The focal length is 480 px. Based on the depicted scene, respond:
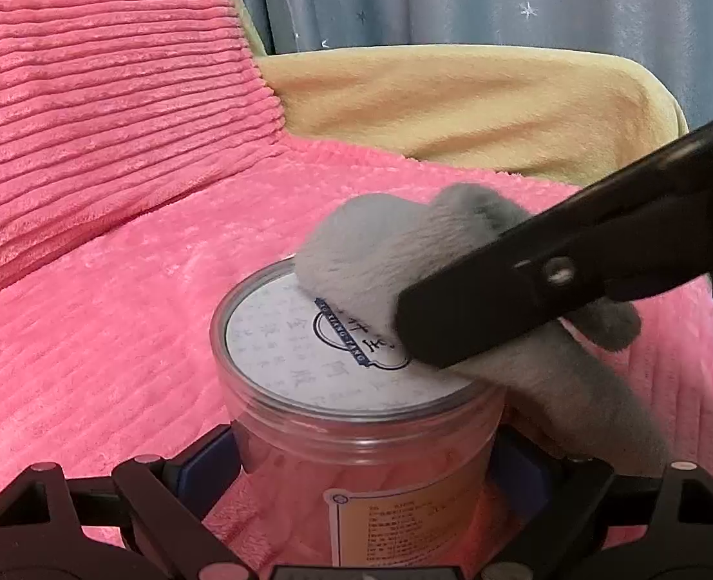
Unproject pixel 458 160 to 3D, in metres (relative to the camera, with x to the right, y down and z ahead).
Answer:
(0.121, -0.155, 0.549)

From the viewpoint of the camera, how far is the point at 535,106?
1.543 ft

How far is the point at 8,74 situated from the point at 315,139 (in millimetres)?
407

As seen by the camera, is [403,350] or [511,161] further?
[511,161]

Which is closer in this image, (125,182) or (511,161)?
(125,182)

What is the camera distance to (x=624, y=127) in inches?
17.05

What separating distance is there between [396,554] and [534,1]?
0.677 meters

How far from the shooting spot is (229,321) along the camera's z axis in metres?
0.117

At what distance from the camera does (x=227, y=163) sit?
0.537 metres

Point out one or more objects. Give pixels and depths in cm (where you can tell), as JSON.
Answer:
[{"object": "white printed lid", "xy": [294, 345], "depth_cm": 10.8}, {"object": "pink ribbed blanket", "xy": [44, 352], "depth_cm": 24.1}, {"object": "clear plastic jar", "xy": [367, 462]}, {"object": "grey fluffy cloth", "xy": [385, 249]}]

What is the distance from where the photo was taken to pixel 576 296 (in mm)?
72

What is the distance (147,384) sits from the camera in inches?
8.41

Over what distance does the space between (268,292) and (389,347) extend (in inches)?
1.55

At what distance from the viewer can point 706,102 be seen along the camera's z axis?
48.6 centimetres

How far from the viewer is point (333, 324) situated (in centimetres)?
11.5

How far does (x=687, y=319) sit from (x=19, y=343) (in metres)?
0.429

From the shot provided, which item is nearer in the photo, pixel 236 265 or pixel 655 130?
pixel 236 265

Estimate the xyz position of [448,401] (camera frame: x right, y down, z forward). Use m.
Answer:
(0.018, 0.022, 0.093)
